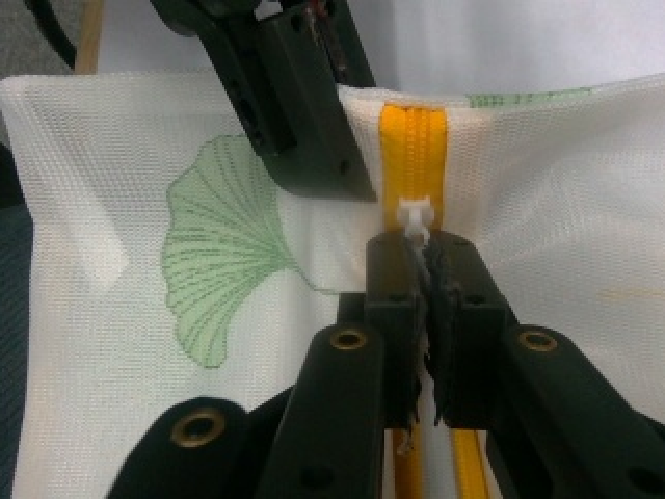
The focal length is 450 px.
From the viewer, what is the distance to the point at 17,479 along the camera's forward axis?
0.11 meters

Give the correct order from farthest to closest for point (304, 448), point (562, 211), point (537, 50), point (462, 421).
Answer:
1. point (537, 50)
2. point (562, 211)
3. point (462, 421)
4. point (304, 448)

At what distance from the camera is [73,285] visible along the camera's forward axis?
0.386ft

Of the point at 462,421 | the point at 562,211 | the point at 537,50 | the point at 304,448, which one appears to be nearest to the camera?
the point at 304,448

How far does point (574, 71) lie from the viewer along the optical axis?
5.06 inches

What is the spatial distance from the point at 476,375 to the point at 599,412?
0.83 inches

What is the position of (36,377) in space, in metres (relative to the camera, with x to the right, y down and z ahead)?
(-0.070, 0.030, 0.112)

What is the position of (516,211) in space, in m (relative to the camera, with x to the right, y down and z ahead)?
(0.040, -0.008, 0.096)

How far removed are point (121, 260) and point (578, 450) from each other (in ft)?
0.36

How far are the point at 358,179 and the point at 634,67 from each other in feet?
0.34

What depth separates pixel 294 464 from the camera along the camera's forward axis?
0.152 ft

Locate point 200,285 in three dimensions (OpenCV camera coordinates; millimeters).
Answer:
(-32, 9, 115)

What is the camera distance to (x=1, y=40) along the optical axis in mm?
999

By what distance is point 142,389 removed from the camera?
4.29 inches

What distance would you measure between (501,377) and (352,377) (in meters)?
0.02

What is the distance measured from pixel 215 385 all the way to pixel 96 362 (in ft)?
0.10

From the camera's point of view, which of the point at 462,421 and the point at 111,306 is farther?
the point at 111,306

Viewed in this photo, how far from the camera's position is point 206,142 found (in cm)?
12.3

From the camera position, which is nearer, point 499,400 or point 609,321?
point 499,400

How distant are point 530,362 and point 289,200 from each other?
7.6 cm

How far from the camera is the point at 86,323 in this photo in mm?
115

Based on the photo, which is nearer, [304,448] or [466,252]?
[304,448]

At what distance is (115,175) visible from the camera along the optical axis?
0.399ft
